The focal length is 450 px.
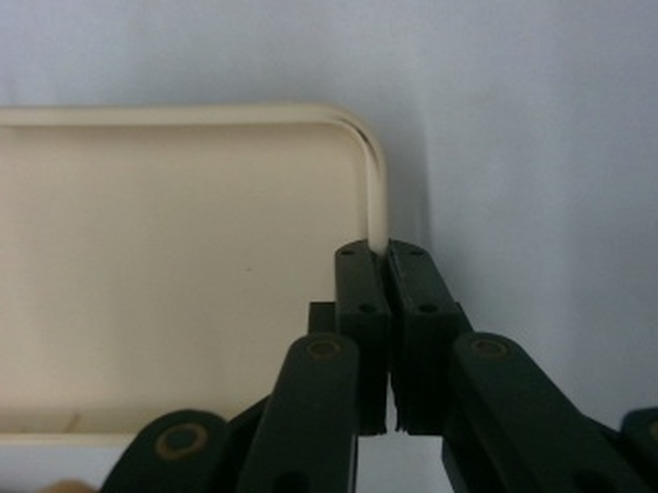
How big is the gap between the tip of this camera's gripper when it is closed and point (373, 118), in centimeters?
4.0

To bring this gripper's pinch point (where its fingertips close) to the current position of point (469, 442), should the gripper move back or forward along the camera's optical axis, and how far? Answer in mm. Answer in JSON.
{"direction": "back", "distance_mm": 49}

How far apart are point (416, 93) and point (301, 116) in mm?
31

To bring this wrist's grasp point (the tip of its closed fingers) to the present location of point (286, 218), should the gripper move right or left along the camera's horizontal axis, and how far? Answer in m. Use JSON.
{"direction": "left", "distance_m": 0.023}

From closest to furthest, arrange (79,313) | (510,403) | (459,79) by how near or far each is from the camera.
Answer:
(510,403) < (459,79) < (79,313)

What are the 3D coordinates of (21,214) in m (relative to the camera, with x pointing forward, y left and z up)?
(0.123, 0.084, 0.009)

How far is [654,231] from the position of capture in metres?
0.100

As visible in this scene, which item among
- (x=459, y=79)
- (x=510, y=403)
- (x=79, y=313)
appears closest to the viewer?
(x=510, y=403)

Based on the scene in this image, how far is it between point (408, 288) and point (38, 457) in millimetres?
177

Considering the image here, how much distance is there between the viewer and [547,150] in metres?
0.104

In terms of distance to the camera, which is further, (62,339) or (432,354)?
(62,339)

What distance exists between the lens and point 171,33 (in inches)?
4.99

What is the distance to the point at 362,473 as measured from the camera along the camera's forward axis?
0.133 meters

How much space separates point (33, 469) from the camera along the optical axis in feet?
0.578

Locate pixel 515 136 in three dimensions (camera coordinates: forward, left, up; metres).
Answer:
(0.105, -0.045, 0.026)

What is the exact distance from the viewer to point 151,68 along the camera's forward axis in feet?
0.429

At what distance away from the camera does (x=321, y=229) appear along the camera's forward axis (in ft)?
0.336

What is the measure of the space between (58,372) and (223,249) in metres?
0.073

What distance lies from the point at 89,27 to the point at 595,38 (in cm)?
13.8

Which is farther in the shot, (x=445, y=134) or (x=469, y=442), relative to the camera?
(x=445, y=134)

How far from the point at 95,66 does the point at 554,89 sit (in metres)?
0.129

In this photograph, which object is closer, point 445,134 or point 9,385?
point 445,134

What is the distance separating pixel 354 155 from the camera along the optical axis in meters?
0.100

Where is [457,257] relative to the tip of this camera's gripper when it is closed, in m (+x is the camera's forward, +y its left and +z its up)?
(0.002, -0.020, 0.004)

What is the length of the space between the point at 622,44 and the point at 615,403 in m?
0.085

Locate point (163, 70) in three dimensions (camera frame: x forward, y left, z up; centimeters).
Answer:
(13.0, 4.8, 5.1)

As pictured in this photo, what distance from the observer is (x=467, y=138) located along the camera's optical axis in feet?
0.356
